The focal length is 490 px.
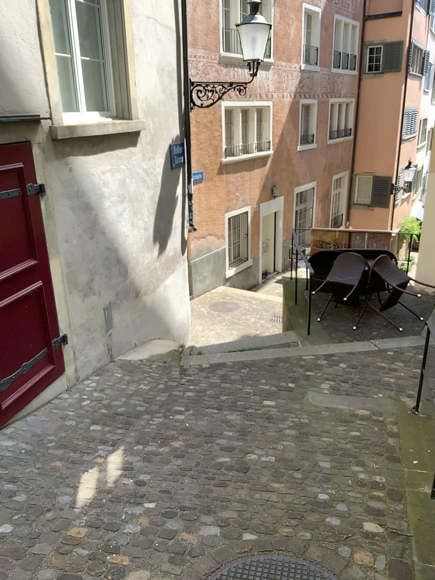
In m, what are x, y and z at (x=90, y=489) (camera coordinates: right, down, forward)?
(-0.74, 1.17, 2.82)

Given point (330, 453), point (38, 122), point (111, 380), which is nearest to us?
point (330, 453)

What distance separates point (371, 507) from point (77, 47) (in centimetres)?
435

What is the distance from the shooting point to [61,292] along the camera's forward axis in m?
4.00

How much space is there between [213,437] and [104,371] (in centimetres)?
168

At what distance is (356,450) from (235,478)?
2.96ft

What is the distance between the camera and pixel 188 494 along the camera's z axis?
278 cm

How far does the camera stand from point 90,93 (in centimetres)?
456

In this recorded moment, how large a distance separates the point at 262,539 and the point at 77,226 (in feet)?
9.55

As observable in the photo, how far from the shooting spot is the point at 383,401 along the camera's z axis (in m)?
4.22

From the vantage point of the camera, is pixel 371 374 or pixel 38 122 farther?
pixel 371 374

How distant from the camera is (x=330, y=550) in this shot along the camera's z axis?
7.64 ft

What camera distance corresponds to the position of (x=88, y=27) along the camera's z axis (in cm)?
450

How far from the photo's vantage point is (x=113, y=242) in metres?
4.82

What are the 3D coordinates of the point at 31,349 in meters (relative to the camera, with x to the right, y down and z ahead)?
(-1.44, 0.47, 3.75)

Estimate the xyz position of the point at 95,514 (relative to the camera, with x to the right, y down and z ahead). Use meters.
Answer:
(-0.66, 1.21, 2.59)

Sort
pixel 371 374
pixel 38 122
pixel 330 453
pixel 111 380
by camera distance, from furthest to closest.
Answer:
pixel 371 374, pixel 111 380, pixel 38 122, pixel 330 453

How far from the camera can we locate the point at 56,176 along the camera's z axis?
3859mm

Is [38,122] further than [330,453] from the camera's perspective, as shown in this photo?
Yes

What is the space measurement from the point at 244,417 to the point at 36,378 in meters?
1.67

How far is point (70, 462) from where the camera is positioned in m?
3.12

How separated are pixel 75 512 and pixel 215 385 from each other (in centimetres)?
214
